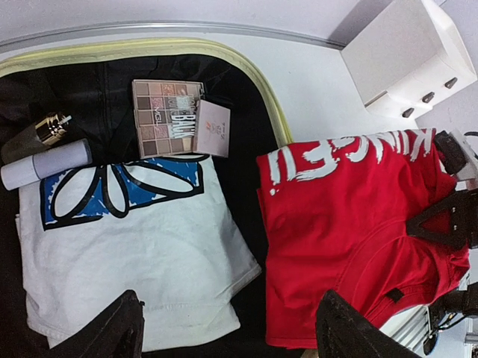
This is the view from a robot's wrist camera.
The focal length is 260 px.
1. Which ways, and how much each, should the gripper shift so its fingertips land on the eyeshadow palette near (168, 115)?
Travel 81 millimetres to the left, 22 millimetres up and 255 millimetres forward.
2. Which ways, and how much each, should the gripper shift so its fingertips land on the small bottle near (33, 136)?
Travel 223 millimetres to the left, 31 millimetres up and 162 millimetres forward.
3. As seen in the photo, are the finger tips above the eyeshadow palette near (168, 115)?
No.
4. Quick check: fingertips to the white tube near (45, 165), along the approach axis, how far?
Approx. 156 millimetres.
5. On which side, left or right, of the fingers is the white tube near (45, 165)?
Should be left.
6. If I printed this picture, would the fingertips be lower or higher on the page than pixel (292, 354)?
In the picture, the fingertips appear higher than pixel (292, 354).
